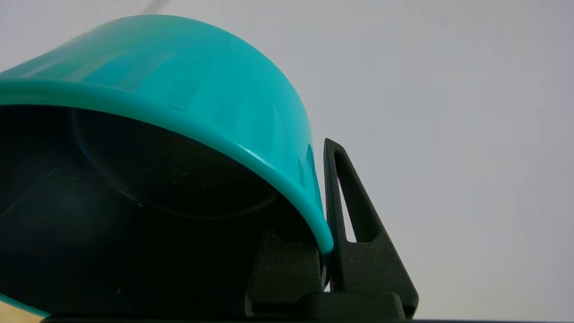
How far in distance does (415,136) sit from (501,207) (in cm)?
8.2

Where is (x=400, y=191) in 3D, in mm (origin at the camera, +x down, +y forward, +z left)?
(22, 230, -88)

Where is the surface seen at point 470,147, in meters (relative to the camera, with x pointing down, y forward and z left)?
(-0.011, 0.209, -0.131)

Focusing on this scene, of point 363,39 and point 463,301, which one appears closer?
point 363,39

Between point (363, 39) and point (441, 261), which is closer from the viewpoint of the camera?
point (363, 39)

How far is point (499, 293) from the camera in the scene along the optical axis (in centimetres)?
23.2

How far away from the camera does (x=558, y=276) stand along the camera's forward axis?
0.712 feet

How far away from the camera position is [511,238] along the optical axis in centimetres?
21.8

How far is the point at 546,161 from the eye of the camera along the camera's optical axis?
0.201 m

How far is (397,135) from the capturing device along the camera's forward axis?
22.0cm

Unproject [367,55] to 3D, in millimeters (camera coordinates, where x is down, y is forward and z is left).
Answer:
(-78, 210, -56)

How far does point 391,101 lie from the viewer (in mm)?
214

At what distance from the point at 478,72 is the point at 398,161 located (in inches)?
3.15

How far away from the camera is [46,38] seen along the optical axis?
0.273 metres

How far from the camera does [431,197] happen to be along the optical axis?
22.6 cm

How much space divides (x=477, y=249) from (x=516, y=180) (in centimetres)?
6.1

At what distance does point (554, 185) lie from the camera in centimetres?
20.3

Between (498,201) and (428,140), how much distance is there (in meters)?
0.069

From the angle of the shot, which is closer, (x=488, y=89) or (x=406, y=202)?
(x=488, y=89)

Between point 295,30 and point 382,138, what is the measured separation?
0.344 feet

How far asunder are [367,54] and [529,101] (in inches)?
4.45
